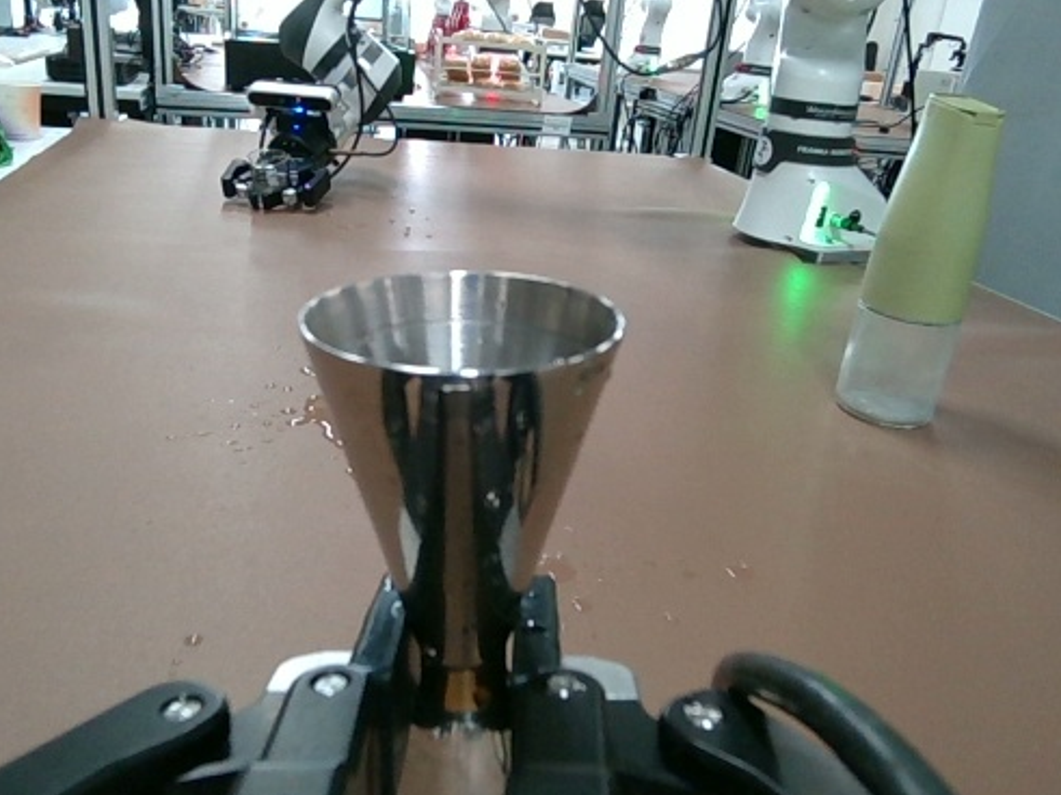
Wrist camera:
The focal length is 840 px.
A robot reported the shiny metal jigger at (461, 435) as the more distant object compared with the tall pale-green bottle at (923, 262). Was that report accurate?
1) no 2) yes

1

If they were exactly equal in size, which would fill less of the frame: the tall pale-green bottle at (923, 262) or the shiny metal jigger at (461, 435)?
1) the shiny metal jigger 2) the tall pale-green bottle

2

If you cut the picture in two and binned the half without the tall pale-green bottle at (923, 262), which half, left or right, did you bin?
1) right 2) left

2

Starting at the tall pale-green bottle at (923, 262) and applying the offset to the shiny metal jigger at (461, 435) twice, on which side of the shiny metal jigger at (461, 435) do you land, right or left?
1) right 2) left

2

